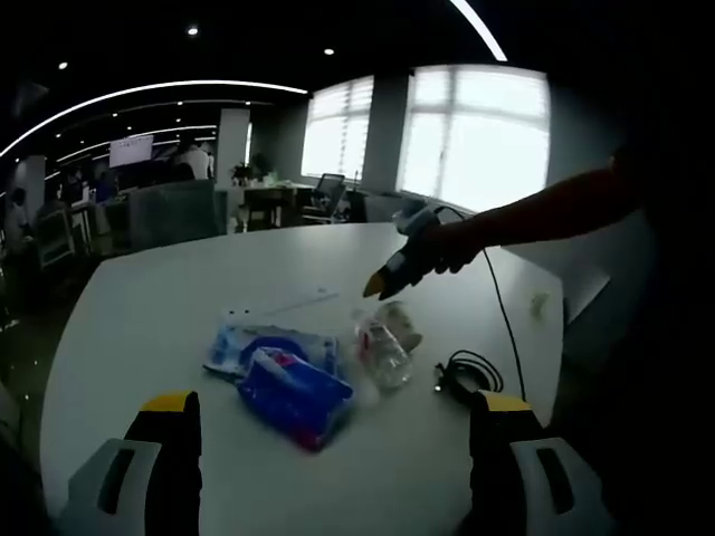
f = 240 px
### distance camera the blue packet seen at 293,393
273 mm

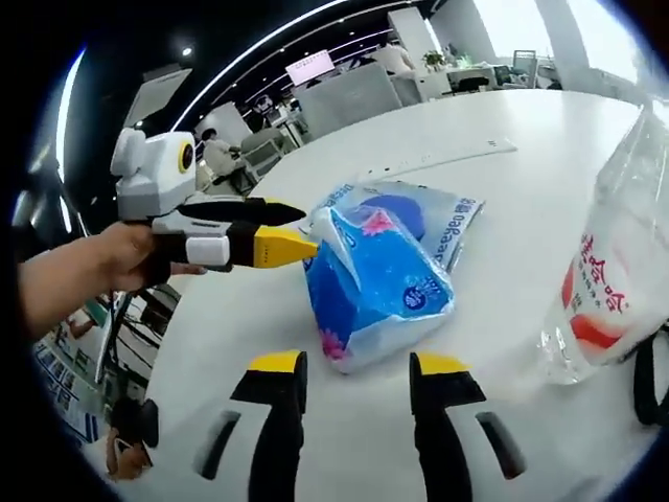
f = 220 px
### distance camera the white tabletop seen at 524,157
242 mm

